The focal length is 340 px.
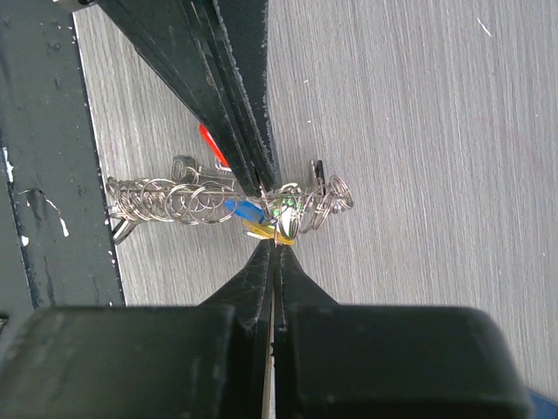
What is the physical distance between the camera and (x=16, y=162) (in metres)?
0.241

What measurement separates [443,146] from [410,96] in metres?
0.060

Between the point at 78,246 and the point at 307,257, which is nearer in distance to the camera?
the point at 78,246

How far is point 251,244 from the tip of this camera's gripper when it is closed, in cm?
14.3

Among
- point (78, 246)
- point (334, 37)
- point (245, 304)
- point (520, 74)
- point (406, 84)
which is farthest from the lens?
point (520, 74)

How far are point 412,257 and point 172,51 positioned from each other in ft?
0.999

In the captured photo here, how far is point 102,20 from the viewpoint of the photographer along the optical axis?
9.88 inches

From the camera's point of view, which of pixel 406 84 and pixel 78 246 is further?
pixel 406 84

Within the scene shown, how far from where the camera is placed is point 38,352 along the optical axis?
1.24 inches

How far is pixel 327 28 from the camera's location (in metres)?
0.296

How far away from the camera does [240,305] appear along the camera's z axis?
0.080 m

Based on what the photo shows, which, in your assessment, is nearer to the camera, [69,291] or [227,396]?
[227,396]

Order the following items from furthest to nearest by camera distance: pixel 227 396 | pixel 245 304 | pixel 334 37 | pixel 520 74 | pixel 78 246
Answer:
pixel 520 74 → pixel 334 37 → pixel 78 246 → pixel 245 304 → pixel 227 396

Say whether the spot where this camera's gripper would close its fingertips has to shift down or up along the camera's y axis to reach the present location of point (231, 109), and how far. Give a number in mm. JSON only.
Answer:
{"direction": "up", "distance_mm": 49}

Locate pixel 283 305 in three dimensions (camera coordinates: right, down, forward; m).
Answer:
(0.001, 0.023, 0.080)

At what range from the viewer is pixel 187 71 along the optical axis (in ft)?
0.302

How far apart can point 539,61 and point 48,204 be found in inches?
19.04

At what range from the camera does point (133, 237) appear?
0.266 m

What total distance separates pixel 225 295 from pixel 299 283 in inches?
0.83

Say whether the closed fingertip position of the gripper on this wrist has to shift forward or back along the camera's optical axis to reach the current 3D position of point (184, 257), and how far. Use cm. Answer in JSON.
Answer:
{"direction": "forward", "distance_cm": 12.7}

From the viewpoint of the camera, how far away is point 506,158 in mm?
356

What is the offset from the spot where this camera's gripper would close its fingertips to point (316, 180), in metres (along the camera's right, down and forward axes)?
(0.033, -0.043, 0.144)

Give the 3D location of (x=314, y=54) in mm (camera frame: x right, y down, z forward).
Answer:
(29, -134, 295)

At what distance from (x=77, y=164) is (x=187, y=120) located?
0.088 meters

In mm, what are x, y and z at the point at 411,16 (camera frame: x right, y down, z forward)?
(123, -181, 317)

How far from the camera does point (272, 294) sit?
90 mm

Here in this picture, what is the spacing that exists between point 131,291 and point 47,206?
8.7 cm
